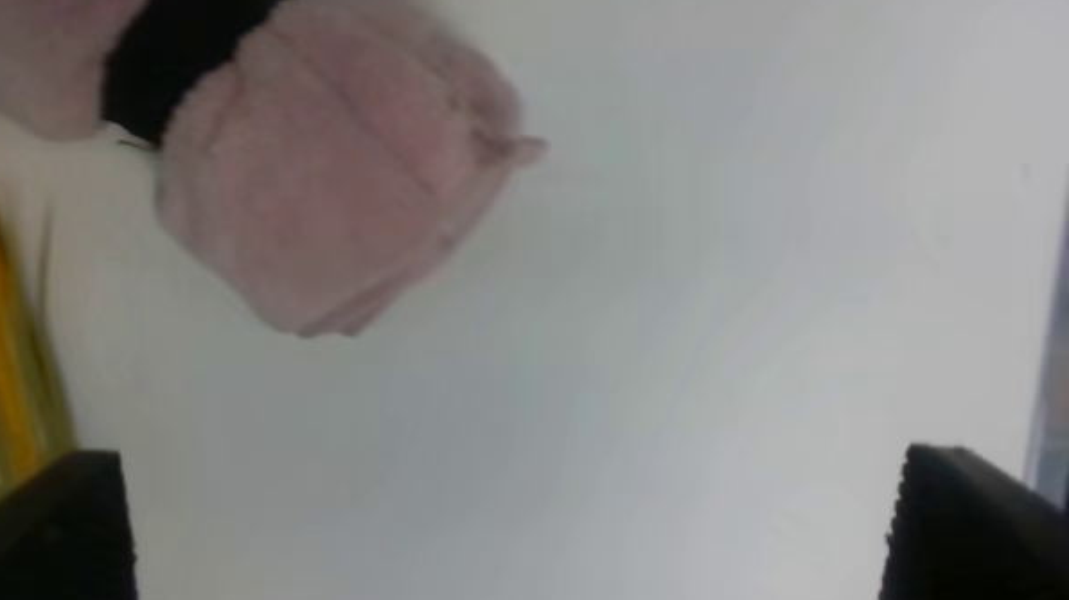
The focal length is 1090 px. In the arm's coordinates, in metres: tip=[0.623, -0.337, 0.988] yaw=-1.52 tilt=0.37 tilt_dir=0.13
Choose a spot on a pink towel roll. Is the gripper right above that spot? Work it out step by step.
Pink towel roll: at (336, 141)
Going straight down, the gripper lands at: (501, 320)
Offset right in the image ≈ -0.041 m
Offset up in the image ≈ 0.052 m
Image right, in the arm's axes = (cos(yaw), sin(yaw)) = (cos(-1.52), sin(-1.52)) = (0.051, -0.999)
Image up, in the arm's axes = (-sin(yaw), cos(yaw)) = (0.999, 0.051)
Move = offset right * image right + offset up * image up = -0.041 * (0.051, -0.999) + 0.052 * (0.999, 0.051) = (0.050, 0.044) m
Target = tip + move = (0.623, -0.337) + (0.050, 0.044) = (0.673, -0.293) m
Distance to move = sqrt(0.050^2 + 0.044^2) = 0.067 m
Lined up (within 0.02 m)? 0.067 >= 0.02, so no
